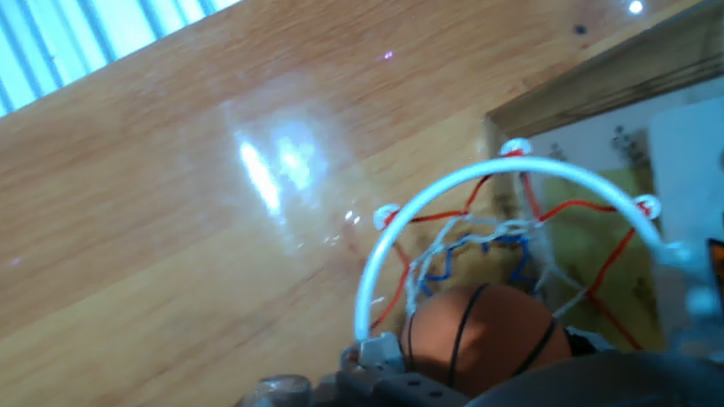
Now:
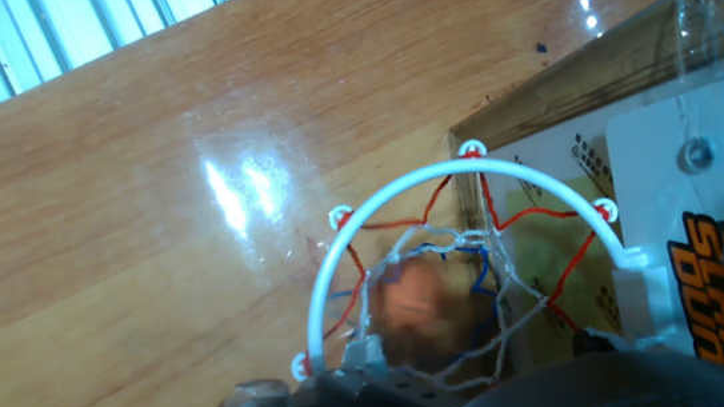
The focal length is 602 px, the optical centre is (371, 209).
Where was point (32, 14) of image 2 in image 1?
[77, 6]
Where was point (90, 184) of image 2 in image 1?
[136, 172]
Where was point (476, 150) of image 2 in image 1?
[519, 149]
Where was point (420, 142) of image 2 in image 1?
[457, 128]
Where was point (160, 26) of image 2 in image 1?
[201, 15]
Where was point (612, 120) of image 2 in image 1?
[655, 116]
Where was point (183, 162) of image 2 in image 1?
[224, 150]
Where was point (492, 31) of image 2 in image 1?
[531, 14]
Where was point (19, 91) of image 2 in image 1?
[67, 82]
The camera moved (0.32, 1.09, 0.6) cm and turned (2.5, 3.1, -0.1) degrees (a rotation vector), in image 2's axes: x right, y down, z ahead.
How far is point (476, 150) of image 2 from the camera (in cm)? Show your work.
In image 1: (519, 149)
Lens distortion: small
With the camera's turn undone = (519, 149) rotated by (-2.5, -3.1, 0.1) degrees = (485, 176)
Disparity in y = 176 − 150 = 26 px
Pixels from centre = 176 − 209 = -33 px
Depth = (focal length × move down − pixels from centre × move ahead) ÷ disparity = (602 × 1.09 − (-33) × 0.6) ÷ 26 = (656.18 − (-19.8)) ÷ 26 = 675.98 ÷ 26 = 26.0 cm
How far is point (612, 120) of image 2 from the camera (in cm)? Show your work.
In image 1: (655, 116)
Lens distortion: small
With the camera's turn undone = (655, 116) rotated by (-2.5, -3.1, 0.1) degrees = (615, 145)
Disparity in y = 145 − 120 = 25 px
Pixels from centre = 145 − 209 = -64 px
Depth = (focal length × move down − pixels from centre × move ahead) ÷ disparity = (602 × 1.09 − (-64) × 0.6) ÷ 25 = (656.18 − (-38.4)) ÷ 25 = 694.58 ÷ 25 = 27.8 cm
